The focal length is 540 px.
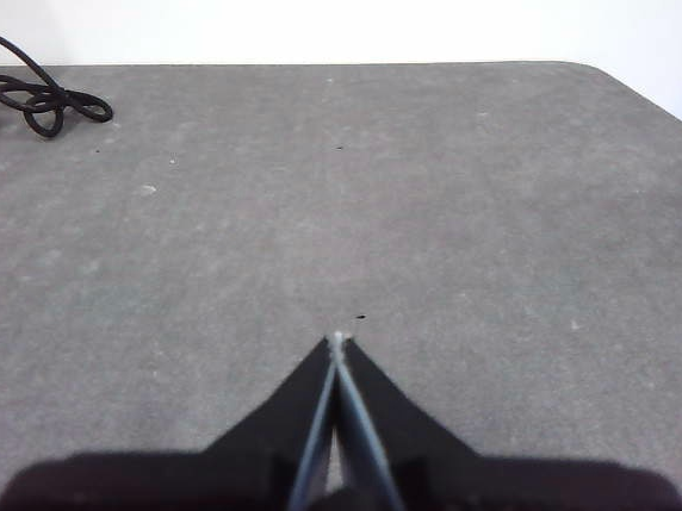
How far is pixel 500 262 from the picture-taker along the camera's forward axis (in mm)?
359

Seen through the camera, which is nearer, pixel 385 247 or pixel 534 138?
pixel 385 247

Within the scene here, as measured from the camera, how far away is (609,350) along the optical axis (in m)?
0.29

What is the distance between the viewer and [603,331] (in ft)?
1.01

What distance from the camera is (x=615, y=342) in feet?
0.98

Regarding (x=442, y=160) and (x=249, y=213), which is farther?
(x=442, y=160)

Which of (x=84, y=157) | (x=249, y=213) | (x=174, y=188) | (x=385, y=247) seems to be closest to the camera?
(x=385, y=247)

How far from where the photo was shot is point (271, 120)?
1.843 feet

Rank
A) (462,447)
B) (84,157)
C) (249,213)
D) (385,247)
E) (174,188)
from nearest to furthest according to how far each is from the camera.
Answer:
(462,447) < (385,247) < (249,213) < (174,188) < (84,157)

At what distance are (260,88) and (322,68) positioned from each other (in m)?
0.11

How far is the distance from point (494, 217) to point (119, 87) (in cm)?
47.5

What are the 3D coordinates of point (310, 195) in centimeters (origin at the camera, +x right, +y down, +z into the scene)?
(-2.4, -4.8, 43.1)

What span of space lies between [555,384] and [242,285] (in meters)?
0.19

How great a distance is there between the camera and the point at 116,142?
1.668 feet

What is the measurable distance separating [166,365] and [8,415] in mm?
73

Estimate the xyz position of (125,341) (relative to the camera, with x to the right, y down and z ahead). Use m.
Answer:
(-0.117, 0.047, 0.295)

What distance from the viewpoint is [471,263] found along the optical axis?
1.177ft

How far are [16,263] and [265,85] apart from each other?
0.39m

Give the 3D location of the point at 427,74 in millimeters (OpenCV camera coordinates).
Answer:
(113, -238, 703)

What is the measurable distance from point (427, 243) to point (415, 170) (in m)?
0.12

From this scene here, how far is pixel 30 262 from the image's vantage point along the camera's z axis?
35.1 cm

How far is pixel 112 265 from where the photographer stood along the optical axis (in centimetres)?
35.1

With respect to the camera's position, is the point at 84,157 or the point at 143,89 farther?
the point at 143,89
